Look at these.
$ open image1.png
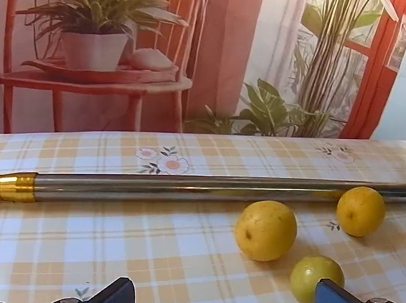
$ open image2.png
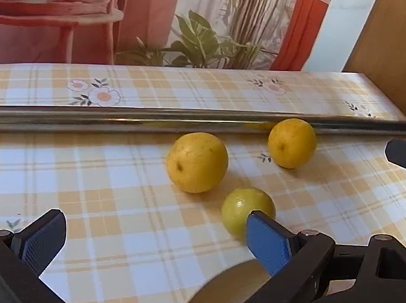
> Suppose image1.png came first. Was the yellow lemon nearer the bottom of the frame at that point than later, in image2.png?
Yes.
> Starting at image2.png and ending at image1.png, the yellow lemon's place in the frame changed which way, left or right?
Right.
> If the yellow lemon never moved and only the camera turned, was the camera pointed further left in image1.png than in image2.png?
Yes.
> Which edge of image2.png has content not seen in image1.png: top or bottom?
Bottom.
